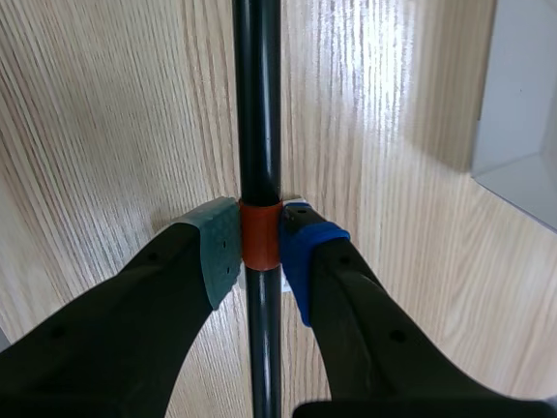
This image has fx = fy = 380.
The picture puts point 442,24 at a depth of seventeen centimetres.
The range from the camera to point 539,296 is twenty-nine centimetres.
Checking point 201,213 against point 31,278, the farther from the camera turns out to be point 31,278.
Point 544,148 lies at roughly sixteen centimetres from the camera.
